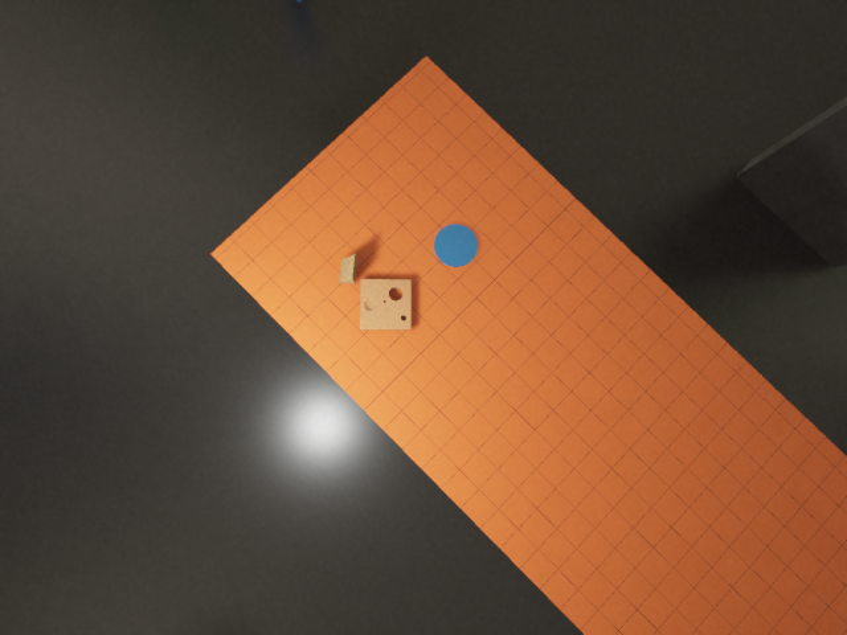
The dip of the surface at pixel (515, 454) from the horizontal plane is 0 deg.
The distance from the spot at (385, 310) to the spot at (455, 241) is 21 centimetres.
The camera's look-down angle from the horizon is 82 deg.
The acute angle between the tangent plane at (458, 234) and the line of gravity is 90 deg.
